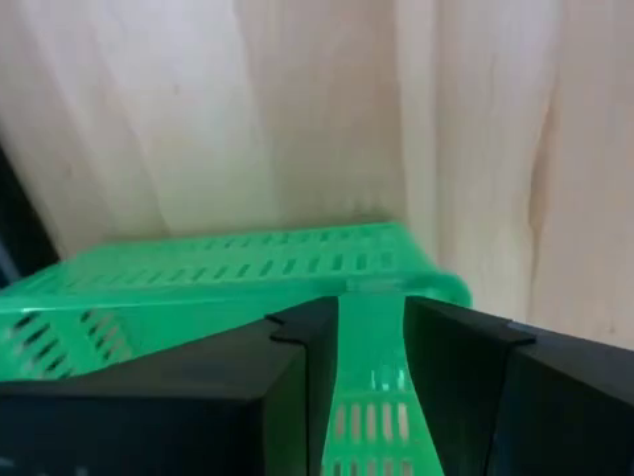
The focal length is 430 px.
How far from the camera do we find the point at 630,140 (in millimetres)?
121

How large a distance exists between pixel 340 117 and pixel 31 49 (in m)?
0.10

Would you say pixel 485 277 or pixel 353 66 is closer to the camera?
pixel 353 66

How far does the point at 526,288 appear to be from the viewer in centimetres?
14.9

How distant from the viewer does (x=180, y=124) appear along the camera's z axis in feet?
0.46

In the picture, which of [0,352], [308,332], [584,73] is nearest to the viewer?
[308,332]

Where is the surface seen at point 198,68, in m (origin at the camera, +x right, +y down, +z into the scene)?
(-0.036, -0.051, 0.130)

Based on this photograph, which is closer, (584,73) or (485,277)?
(584,73)

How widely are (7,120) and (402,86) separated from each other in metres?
0.13

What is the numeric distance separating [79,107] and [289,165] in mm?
72

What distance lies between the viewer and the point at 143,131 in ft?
0.47

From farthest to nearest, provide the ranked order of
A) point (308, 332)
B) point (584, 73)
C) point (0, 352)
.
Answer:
1. point (0, 352)
2. point (584, 73)
3. point (308, 332)

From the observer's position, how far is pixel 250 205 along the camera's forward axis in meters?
0.15

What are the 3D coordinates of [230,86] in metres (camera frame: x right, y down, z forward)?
(-0.026, -0.046, 0.131)

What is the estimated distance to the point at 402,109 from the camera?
127 millimetres

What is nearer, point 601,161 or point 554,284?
point 601,161

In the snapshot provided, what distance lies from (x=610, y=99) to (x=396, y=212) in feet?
0.23

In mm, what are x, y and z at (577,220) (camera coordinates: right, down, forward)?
(85, -6, 135)

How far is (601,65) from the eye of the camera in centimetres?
11.3

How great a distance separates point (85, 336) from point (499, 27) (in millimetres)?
173

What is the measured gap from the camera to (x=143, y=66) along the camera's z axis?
5.24 inches

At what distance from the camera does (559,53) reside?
114mm

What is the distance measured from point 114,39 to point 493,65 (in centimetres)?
11.2
